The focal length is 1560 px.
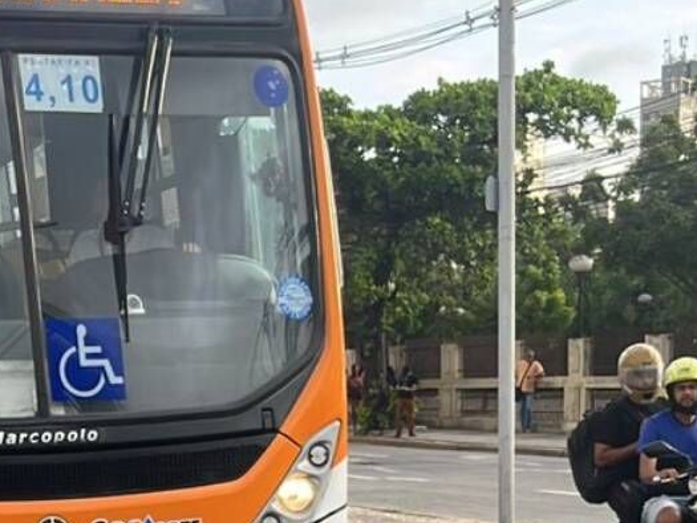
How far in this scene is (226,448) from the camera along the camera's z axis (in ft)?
18.6

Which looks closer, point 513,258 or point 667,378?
point 667,378

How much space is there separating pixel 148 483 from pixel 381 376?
3400 cm

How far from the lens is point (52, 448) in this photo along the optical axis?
546 cm

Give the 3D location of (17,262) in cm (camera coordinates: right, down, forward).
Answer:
(-122, 0, 571)

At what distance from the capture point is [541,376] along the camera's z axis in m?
35.5

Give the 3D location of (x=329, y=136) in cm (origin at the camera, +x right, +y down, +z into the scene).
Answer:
(-45, -300, 3728)

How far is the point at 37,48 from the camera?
5994mm

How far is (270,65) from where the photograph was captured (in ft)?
20.6

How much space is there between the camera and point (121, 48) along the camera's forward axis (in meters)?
6.09

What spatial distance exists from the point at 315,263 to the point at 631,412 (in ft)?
8.13

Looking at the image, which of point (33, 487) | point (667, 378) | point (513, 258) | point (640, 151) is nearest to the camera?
point (33, 487)

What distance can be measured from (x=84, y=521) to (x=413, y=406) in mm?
31108

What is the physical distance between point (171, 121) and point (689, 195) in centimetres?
3524

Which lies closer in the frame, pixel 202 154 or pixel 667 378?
pixel 202 154

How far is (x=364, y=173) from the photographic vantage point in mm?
36822

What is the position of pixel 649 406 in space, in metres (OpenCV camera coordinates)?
(1.53, 0.74, 7.93)

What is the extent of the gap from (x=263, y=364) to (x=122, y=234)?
0.72 meters

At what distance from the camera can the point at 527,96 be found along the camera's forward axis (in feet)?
120

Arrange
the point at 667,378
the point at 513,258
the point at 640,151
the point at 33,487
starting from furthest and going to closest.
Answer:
the point at 640,151
the point at 513,258
the point at 667,378
the point at 33,487

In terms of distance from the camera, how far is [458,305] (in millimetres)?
40055

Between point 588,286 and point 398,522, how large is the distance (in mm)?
34495

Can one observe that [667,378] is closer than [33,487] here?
No
